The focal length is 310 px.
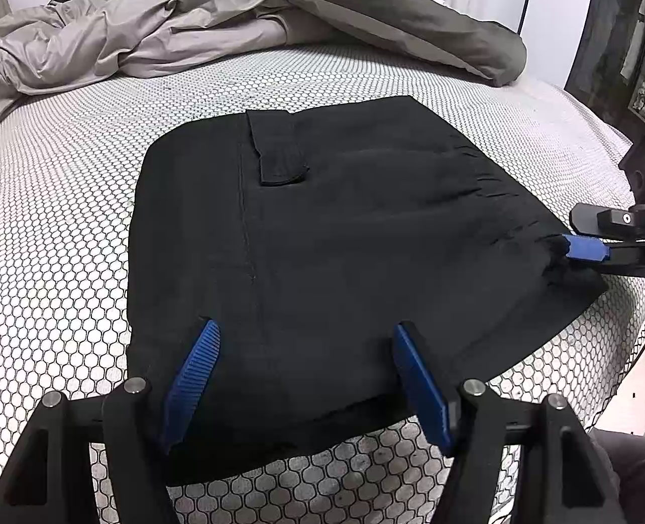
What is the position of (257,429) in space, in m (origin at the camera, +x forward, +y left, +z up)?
(0.114, 0.026, -0.070)

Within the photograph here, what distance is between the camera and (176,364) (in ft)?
0.269

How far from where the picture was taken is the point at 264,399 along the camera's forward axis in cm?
12.0

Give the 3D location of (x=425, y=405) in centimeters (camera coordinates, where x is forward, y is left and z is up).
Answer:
(8.0, -3.0, -4.2)

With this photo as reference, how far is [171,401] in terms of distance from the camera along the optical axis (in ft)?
0.226

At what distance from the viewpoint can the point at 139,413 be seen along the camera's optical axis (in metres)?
0.060

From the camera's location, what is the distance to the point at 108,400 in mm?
60

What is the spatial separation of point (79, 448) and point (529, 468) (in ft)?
0.385

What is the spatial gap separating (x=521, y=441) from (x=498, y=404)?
0.59 inches

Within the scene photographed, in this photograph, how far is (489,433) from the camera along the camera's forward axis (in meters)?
0.058

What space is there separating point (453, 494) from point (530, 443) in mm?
34

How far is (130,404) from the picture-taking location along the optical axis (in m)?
0.061

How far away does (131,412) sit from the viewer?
59 mm

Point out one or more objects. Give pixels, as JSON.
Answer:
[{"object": "honeycomb-patterned mattress", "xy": [37, 249]}, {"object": "rumpled grey duvet", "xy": [153, 33]}, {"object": "black pants", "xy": [339, 249]}]
